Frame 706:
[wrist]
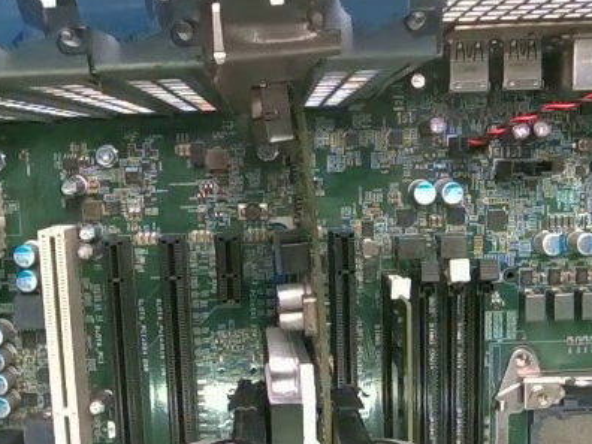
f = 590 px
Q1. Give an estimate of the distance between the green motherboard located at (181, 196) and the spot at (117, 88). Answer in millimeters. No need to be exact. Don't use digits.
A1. eighty-nine millimetres

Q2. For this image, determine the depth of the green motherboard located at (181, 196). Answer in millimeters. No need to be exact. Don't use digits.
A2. two hundred sixteen millimetres

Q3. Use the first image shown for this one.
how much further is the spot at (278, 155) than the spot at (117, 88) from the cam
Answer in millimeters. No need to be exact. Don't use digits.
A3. eighty-six millimetres

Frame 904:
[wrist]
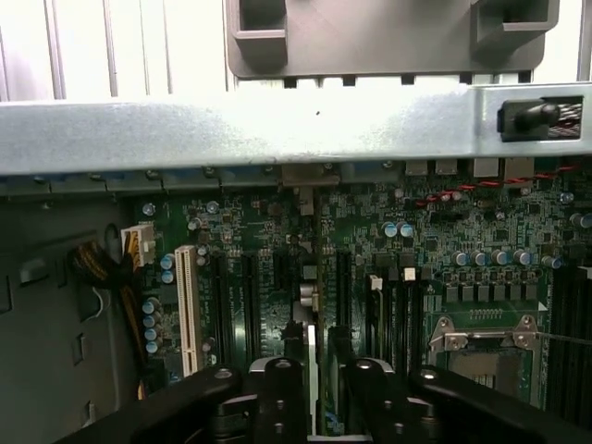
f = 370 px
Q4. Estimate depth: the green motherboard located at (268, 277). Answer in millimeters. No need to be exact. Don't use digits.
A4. two hundred forty-three millimetres

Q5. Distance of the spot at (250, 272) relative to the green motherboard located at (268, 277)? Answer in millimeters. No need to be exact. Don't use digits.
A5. thirteen millimetres

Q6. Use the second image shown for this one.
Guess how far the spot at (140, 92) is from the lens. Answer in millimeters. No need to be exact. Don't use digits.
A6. two hundred fifty-one millimetres

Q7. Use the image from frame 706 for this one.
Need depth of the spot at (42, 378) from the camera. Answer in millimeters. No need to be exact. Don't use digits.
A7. two hundred twenty-one millimetres

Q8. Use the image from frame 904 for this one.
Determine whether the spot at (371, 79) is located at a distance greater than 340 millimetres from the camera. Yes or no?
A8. no

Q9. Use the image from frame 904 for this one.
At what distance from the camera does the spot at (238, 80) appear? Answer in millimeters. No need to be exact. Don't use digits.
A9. two hundred fifty millimetres

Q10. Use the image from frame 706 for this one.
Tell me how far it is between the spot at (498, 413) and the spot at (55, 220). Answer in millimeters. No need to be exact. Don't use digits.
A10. one hundred eighty-two millimetres

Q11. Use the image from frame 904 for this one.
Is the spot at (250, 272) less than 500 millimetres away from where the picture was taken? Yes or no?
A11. yes

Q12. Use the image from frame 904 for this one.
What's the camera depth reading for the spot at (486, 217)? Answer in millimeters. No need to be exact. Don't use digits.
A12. two hundred thirty-six millimetres

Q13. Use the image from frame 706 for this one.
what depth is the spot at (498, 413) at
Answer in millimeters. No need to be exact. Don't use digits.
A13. two hundred twenty-seven millimetres

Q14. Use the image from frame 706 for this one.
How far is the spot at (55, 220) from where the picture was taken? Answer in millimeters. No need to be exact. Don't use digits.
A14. two hundred fifteen millimetres

